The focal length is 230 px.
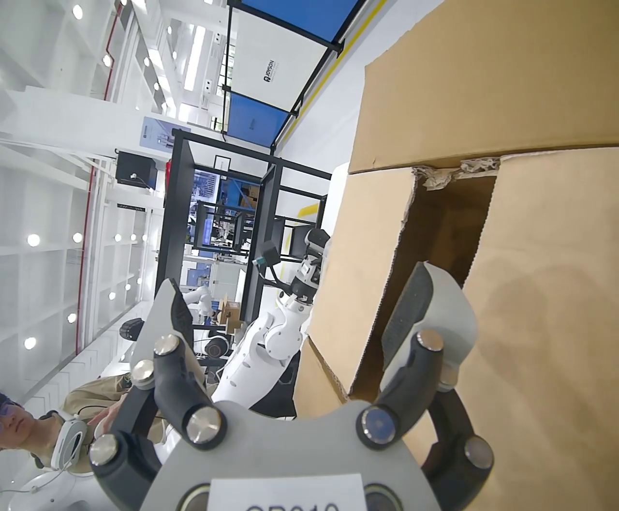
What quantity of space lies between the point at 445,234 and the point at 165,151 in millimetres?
3753

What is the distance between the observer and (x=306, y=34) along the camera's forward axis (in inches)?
83.18

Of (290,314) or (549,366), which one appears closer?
(549,366)

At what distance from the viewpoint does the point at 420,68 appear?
173 millimetres

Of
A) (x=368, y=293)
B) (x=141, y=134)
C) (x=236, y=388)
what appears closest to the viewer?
(x=368, y=293)

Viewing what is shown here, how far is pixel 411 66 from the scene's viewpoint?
18.3cm

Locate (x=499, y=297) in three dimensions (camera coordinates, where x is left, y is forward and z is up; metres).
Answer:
(-0.101, 0.116, -0.022)

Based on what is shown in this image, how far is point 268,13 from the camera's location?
6.403 feet

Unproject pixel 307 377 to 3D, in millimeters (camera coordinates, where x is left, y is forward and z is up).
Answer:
(-6, 310, -161)

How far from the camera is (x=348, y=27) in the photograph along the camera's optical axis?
2010mm

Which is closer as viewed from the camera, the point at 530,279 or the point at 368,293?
the point at 530,279

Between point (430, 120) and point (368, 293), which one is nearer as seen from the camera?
point (430, 120)

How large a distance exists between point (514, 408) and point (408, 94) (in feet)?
0.723

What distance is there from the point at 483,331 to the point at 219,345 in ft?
4.464

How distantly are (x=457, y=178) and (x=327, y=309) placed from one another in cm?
20.0

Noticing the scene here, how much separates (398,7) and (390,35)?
0.644ft

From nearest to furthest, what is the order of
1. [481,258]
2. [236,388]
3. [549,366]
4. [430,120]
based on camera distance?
1. [549,366]
2. [481,258]
3. [430,120]
4. [236,388]

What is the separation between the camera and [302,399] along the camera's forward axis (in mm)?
308

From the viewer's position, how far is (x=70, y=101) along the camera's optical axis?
2.772m

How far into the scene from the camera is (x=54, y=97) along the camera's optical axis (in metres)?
2.708

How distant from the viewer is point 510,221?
0.372ft

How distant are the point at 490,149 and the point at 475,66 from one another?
2.24 inches

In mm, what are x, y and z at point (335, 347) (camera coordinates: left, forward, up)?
(-37, 266, -104)
